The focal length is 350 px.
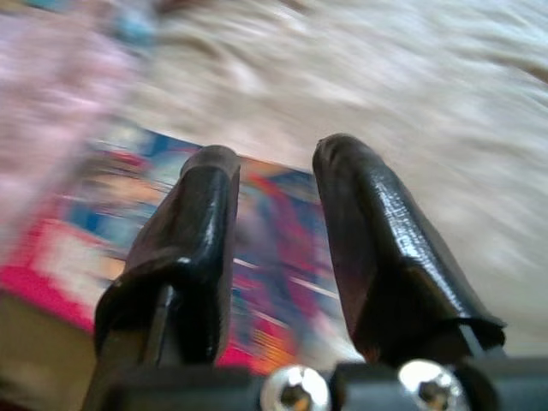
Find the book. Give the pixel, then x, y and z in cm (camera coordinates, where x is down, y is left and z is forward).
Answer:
[128, 223], at (1.2, 8.0, 19.3)

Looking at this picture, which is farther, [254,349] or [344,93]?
[344,93]

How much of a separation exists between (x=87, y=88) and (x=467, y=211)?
263mm

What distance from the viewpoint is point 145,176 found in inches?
8.17

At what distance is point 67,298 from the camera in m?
0.17

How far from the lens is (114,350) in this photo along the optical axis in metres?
0.07

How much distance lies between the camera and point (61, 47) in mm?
248

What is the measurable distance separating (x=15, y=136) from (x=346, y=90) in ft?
0.74

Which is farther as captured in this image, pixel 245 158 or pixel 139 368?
pixel 245 158

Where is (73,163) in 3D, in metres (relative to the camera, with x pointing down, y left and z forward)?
(-0.024, 0.124, 0.214)

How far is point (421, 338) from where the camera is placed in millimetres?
70

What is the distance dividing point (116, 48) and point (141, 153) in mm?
106

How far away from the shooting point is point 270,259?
0.17 meters

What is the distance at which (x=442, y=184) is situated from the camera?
0.693ft

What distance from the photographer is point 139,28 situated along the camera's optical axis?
11.14 inches

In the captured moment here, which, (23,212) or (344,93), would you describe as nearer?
(23,212)

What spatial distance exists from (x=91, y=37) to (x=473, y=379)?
11.87 inches

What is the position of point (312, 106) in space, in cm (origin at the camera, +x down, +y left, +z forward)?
(-6.9, -2.9, 24.9)
